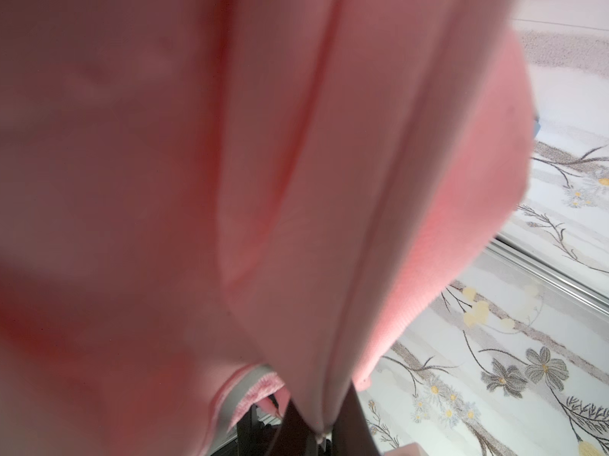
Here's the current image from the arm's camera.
Pixel <498, 395> appears at a camera distance of 25.5 inches.
Of pixel <595, 363> and pixel <605, 108>, the more distant from the viewpoint is pixel <595, 363>.
A string stretched from pixel <498, 395> to pixel <485, 436> would measure 4.0 inches.
The z-distance from the camera to pixel <551, 274> is 26.3 inches.
In camera coordinates, pixel <521, 418> has a depth of 24.2 inches.
The distance from the camera to pixel <485, 436> is 25.0 inches.
